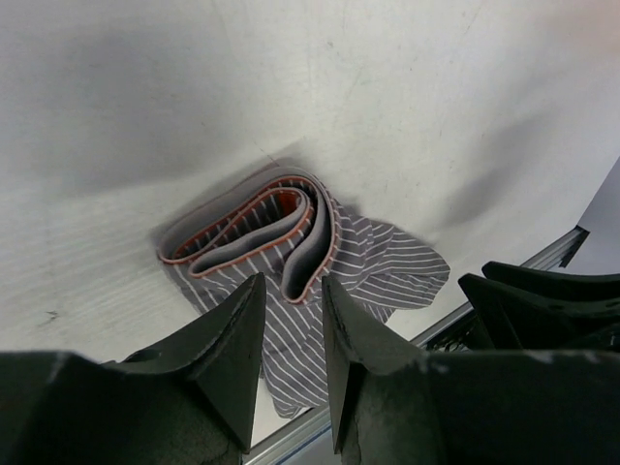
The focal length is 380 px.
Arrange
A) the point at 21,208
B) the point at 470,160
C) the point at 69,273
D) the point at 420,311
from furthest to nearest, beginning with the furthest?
the point at 420,311
the point at 470,160
the point at 69,273
the point at 21,208

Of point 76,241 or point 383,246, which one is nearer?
point 76,241

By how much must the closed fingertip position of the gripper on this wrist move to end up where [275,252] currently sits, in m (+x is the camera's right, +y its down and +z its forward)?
(-0.010, -0.010, 0.030)

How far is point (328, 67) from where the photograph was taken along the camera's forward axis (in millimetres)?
182

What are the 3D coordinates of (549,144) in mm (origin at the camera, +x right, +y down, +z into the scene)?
(248, -94, 386)

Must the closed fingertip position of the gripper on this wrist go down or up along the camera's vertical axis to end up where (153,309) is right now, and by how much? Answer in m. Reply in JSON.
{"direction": "down", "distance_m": 0.023}

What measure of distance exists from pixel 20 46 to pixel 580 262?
0.884 m

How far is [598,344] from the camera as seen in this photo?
0.235 m

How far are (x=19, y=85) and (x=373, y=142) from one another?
0.173m

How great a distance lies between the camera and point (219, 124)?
0.547ft

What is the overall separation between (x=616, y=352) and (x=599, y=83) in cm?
27.7

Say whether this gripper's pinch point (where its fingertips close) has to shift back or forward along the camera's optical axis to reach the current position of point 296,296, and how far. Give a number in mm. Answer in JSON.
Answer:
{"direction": "forward", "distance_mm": 42}

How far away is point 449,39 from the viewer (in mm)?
217

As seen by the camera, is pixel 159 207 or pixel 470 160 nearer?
pixel 159 207

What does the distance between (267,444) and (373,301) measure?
0.229 metres

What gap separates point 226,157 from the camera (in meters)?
0.178

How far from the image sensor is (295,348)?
27.0 cm

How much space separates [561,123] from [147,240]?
39.6cm

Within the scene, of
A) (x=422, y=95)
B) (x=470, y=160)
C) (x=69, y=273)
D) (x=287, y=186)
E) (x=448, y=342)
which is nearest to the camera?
(x=69, y=273)

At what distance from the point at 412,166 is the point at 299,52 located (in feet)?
0.430

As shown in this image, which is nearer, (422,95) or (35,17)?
(35,17)

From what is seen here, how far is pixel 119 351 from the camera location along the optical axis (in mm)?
211

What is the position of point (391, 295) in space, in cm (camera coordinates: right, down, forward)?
(7.2, 5.1, 32.9)

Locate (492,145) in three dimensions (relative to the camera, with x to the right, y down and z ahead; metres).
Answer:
(0.156, -0.077, 0.319)

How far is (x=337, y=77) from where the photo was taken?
0.188 metres

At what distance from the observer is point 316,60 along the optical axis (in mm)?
176

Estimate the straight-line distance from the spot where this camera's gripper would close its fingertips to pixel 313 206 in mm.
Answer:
52
